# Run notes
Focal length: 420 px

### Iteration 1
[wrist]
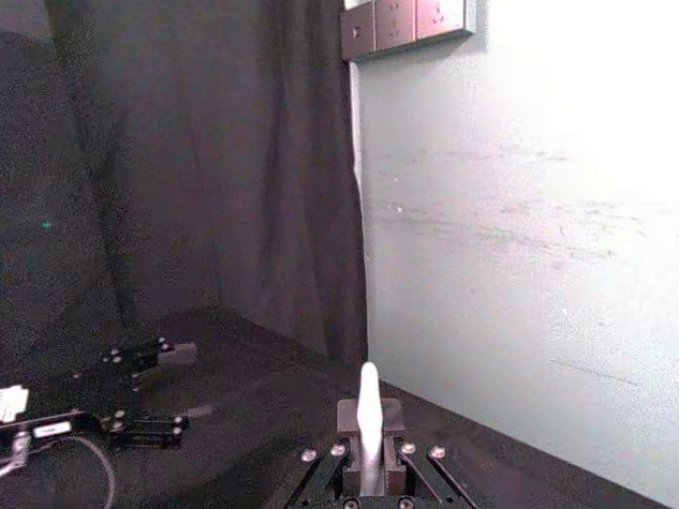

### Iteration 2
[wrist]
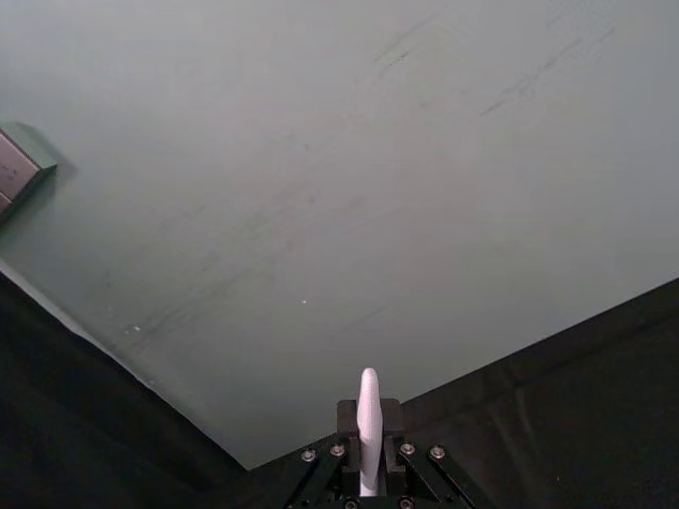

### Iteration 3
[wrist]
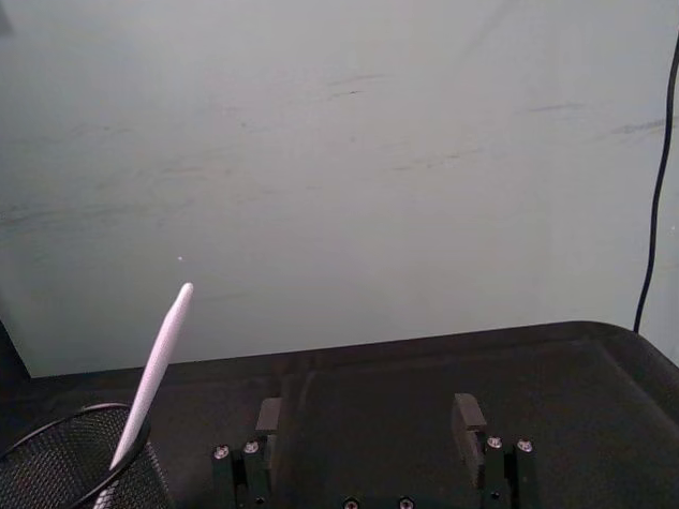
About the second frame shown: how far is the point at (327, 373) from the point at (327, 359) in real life About 1.4 inches
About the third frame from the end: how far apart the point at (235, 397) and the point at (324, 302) About 16.4 inches
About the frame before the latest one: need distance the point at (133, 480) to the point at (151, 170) About 24.6 inches
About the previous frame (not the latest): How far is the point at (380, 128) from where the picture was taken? About 24.0 inches
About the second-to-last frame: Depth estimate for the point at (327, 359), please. About 31.9 inches
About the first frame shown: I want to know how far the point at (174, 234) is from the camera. About 31.3 inches
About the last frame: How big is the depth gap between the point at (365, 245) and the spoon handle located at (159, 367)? About 20.9 inches
